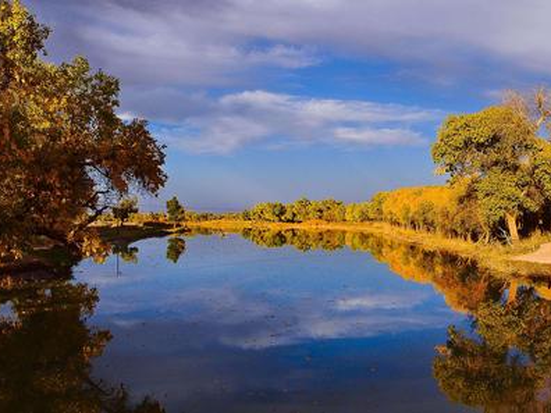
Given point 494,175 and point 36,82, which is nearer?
point 36,82

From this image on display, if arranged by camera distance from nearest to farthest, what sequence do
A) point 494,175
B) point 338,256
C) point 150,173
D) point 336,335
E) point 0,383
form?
point 0,383 → point 150,173 → point 336,335 → point 494,175 → point 338,256

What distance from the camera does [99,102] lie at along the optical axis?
76.6ft

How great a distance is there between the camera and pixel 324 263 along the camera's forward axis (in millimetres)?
51809

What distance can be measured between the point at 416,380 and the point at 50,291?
71.0 feet

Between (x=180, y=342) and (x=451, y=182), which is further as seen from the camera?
(x=451, y=182)

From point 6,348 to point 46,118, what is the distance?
7.66 m

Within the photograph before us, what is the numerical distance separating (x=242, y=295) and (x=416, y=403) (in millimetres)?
19828

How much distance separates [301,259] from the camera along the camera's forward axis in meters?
55.3

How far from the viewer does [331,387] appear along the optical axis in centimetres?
1715

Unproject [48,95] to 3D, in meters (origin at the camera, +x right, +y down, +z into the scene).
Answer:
(-7.97, -3.91, 22.08)

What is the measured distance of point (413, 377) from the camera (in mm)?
17927

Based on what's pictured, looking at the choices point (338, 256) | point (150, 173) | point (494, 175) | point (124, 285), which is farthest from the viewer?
point (338, 256)

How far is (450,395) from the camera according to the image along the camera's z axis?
52.3ft

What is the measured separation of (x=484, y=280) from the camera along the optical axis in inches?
1500

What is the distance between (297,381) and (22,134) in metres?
12.1

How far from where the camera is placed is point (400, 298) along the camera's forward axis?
33.3m

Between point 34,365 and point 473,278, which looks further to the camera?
point 473,278

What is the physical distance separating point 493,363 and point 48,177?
50.0 feet

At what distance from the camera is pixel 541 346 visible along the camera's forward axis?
20339 mm

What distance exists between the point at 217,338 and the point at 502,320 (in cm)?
1184

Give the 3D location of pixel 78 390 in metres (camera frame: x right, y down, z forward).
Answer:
(-5.18, 4.86, 16.54)

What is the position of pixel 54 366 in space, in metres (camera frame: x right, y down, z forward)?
(-6.49, 4.73, 18.53)
